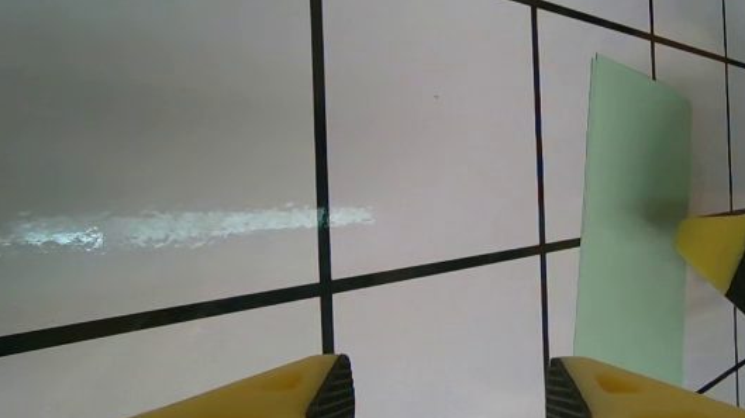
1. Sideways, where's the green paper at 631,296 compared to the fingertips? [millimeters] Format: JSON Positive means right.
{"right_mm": 90}
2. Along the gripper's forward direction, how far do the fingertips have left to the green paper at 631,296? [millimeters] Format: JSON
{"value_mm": 150}
